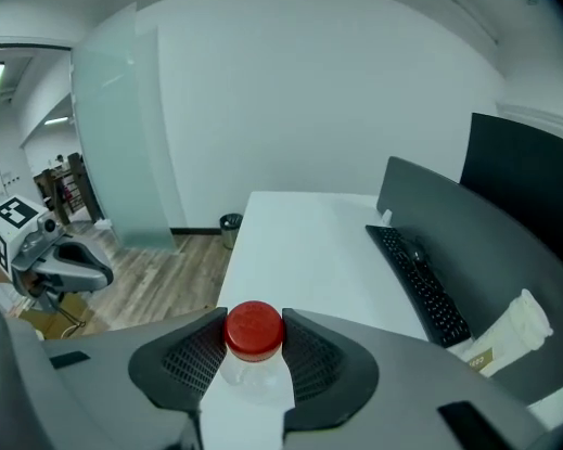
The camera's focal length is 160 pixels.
Which of the surface at (217,178) or the red cap at pixel (254,330) is the shorter distance from the camera?

The red cap at pixel (254,330)

What is the distance between the surface at (113,242) and the red cap at pixel (254,330), measured point to point, in m?

2.54 meters

If you measured from the camera, how much farther would the surface at (288,177) be than the surface at (194,365), in m?

1.42 meters

At what distance from the camera does the surface at (116,281) appear, in m?

1.04 meters

Of the surface at (229,217) and the surface at (266,127), which lies nearer to the camera?

The surface at (266,127)

